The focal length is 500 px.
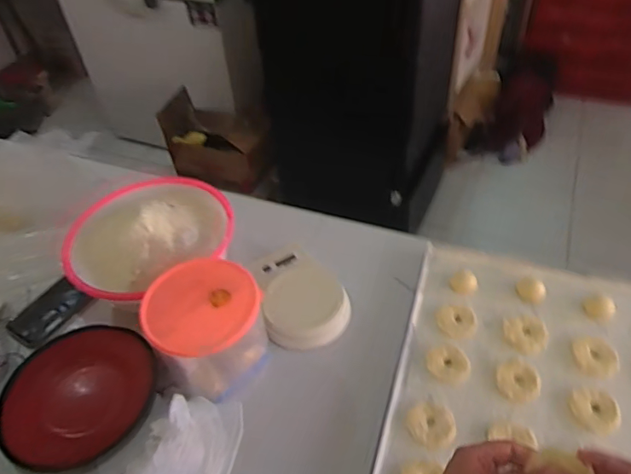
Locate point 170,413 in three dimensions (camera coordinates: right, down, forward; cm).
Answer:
(-19.0, 23.2, 65.8)

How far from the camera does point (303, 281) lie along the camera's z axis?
2.661 ft

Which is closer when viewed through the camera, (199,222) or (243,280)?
(243,280)

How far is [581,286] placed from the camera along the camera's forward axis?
78.2 cm

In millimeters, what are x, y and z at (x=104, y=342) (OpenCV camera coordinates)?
(-318, 159, 756)

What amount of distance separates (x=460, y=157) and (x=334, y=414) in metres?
1.83

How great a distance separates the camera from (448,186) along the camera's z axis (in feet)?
7.20

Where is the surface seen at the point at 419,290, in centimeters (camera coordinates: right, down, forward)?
(16.5, 8.4, 79.0)

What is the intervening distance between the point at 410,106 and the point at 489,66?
952mm

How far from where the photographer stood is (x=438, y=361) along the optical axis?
2.348 feet

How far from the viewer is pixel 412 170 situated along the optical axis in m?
1.67

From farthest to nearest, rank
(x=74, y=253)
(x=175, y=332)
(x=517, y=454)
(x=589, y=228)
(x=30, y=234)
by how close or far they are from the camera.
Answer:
(x=589, y=228), (x=30, y=234), (x=74, y=253), (x=175, y=332), (x=517, y=454)

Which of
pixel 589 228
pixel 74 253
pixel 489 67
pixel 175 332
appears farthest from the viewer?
pixel 489 67

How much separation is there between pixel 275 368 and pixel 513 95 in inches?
78.63

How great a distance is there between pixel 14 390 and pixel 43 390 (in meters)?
0.04

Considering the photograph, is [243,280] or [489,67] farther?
[489,67]

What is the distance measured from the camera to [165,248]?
79.6 centimetres

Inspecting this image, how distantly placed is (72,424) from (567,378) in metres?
0.69

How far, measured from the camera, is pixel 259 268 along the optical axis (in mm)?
834

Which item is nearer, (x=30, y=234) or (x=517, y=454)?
(x=517, y=454)

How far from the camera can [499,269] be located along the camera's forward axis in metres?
0.81

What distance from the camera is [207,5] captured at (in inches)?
72.29

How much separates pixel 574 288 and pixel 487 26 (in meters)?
1.66
